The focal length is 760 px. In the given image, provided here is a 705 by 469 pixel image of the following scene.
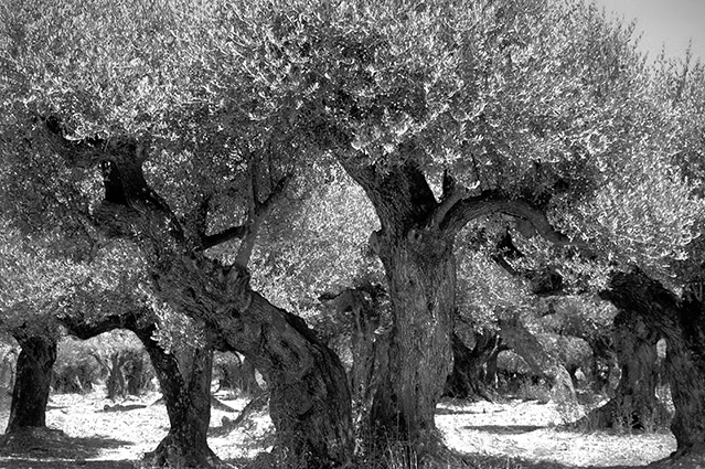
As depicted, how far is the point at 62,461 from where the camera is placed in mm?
24441

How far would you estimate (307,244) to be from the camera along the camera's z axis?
70.0 ft

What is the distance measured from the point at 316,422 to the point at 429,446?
1.91 meters

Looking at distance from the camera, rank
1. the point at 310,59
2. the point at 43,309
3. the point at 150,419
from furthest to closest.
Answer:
the point at 150,419, the point at 43,309, the point at 310,59

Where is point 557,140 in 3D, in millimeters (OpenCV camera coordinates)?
(3183, -1457, 11787)

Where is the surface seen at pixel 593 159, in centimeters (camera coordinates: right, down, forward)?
(418, -131, 1323)

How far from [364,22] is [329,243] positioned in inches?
520

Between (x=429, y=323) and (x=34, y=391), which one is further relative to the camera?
(x=34, y=391)

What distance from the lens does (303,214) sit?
16.8 metres

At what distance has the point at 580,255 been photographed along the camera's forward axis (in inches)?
666

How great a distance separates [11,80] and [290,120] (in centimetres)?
444

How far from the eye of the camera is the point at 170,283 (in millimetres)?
12567

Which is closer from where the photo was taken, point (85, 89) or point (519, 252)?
point (85, 89)

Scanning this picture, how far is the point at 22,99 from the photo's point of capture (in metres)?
11.2

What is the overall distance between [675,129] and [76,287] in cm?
1626

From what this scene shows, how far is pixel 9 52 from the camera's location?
39.4 feet

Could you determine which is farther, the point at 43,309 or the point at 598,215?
the point at 43,309

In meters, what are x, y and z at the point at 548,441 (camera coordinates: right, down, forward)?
(6.59, 6.97, 25.63)

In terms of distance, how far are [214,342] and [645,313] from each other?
37.3 ft

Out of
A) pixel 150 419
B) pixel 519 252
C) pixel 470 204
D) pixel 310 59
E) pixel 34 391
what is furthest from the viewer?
pixel 150 419

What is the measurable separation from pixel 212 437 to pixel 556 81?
77.0 ft

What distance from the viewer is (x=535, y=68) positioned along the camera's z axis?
1156 centimetres

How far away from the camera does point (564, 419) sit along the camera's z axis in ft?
98.0
